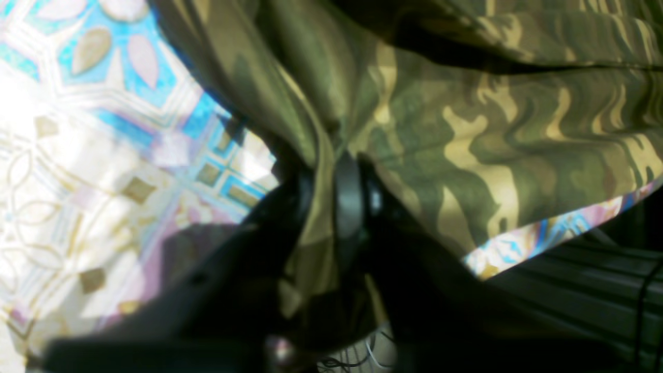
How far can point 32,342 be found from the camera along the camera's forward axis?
0.095 metres

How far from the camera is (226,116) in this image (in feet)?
0.345

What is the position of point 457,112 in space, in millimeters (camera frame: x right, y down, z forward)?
(59, -38, 138)

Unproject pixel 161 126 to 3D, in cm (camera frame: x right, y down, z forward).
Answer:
(-6.3, -2.3, 10.0)

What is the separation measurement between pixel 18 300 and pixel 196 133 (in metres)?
0.083

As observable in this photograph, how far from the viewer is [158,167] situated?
0.330ft

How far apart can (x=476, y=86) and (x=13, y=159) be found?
0.191 metres

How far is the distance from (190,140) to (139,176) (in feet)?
0.072

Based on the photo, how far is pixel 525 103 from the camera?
14.9 cm

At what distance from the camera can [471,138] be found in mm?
140

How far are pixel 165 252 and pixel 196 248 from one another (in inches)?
0.41

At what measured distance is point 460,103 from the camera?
5.50 inches

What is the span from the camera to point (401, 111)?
0.129 meters

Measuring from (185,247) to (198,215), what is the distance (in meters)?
0.013

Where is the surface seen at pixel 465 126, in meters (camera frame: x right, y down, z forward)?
(0.064, -0.031, 0.139)

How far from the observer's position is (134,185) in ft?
0.326

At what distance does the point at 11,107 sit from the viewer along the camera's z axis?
0.090 metres
